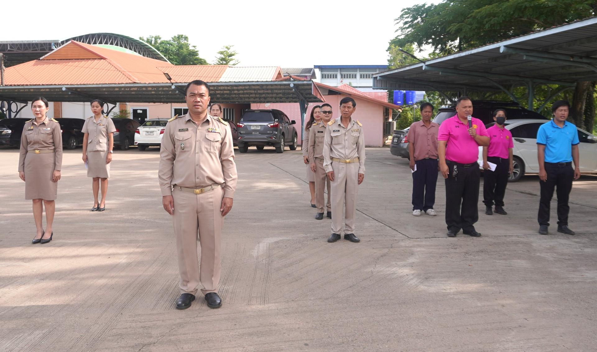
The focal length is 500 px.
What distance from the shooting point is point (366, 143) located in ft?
104

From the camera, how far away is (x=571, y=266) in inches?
214

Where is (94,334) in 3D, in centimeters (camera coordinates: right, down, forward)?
(-148, 115, 366)

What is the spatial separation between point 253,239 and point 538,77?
52.6 feet

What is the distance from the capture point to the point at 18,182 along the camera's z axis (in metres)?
12.0

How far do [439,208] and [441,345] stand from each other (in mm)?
5721

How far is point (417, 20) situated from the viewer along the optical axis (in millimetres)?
22109

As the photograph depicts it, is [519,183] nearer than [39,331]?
No

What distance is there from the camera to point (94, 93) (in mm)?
27359

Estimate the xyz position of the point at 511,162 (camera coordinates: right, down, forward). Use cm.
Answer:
(370, -23, 876)

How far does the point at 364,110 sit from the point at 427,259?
1059 inches

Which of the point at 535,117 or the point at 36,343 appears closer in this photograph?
the point at 36,343

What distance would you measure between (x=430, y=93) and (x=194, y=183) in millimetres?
31760

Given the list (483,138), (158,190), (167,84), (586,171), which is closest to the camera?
(483,138)

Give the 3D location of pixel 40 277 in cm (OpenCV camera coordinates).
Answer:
(-254, 100, 496)

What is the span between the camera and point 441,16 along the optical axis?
19281mm

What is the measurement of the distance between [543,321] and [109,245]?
4.83 metres

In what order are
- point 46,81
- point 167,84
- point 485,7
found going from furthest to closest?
point 46,81
point 167,84
point 485,7

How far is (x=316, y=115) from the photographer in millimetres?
8656

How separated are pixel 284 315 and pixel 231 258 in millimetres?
1787

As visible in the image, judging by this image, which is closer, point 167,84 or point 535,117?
point 535,117

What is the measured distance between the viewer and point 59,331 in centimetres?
371

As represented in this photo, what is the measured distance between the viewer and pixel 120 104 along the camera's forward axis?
33031 mm
